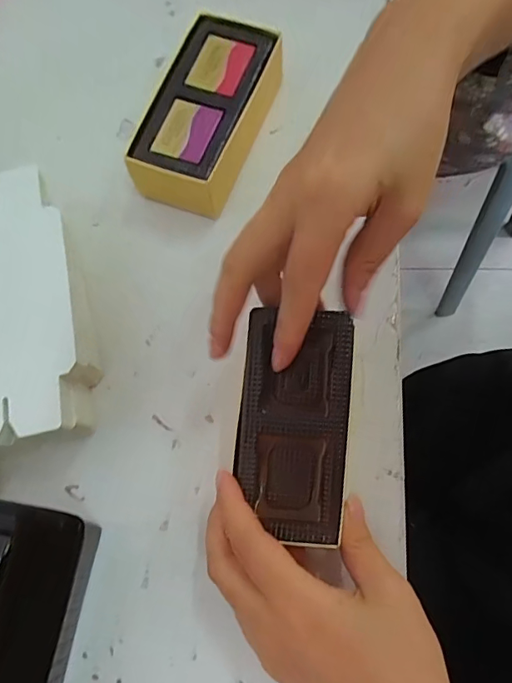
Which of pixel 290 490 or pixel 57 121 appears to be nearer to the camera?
pixel 290 490

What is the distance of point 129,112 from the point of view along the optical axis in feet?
1.218

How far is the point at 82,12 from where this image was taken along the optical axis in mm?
417

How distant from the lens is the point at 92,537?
24.2cm

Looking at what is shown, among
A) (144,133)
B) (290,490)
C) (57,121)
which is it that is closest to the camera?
(290,490)

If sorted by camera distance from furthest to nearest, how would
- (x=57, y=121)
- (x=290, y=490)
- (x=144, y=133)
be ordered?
1. (x=57, y=121)
2. (x=144, y=133)
3. (x=290, y=490)

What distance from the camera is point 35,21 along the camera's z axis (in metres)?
0.412

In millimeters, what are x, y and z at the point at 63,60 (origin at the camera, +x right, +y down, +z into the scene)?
(-132, -183, 398)

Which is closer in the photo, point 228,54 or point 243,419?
point 243,419

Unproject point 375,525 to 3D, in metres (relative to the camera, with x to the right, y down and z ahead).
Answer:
(0.065, 0.103, 0.236)

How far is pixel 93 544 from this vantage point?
240 mm

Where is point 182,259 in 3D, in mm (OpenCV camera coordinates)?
(-44, -42, 317)

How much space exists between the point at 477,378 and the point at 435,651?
0.339 meters

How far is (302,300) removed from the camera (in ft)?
0.678

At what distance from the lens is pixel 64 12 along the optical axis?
417 millimetres

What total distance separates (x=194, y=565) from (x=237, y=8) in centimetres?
38.8

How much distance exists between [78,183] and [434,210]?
0.964 metres

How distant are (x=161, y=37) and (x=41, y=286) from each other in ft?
0.721

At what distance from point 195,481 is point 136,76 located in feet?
0.955

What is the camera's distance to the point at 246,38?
342 mm

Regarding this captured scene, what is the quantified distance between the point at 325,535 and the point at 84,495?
138 mm

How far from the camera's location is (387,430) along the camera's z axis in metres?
0.257

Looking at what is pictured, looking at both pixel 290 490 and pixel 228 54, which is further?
pixel 228 54
